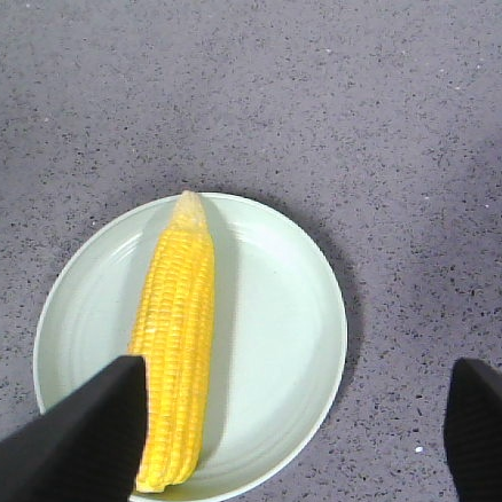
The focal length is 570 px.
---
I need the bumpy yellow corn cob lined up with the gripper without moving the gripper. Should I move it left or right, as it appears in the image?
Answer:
right
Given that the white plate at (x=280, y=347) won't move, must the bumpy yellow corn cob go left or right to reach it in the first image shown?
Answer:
right
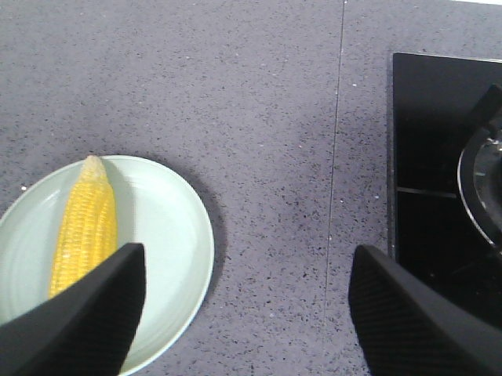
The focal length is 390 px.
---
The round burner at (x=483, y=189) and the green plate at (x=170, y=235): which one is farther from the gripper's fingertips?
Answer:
round burner
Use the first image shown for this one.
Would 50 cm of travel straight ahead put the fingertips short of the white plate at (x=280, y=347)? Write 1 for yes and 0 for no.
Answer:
0
